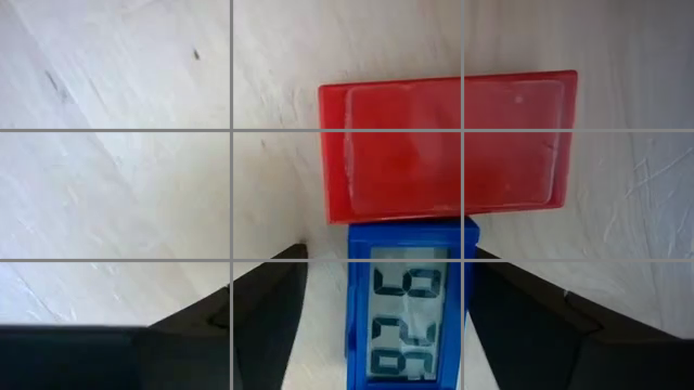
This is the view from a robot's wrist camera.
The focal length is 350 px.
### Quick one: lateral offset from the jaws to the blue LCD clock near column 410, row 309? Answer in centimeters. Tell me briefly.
Approximately 0.6 centimetres to the right.

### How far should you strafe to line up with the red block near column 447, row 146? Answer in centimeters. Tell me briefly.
Roughly 1.2 centimetres to the right for the red block near column 447, row 146.

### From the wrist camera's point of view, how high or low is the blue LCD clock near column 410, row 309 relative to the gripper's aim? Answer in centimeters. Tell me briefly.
Moving 0.5 centimetres down aligns it.

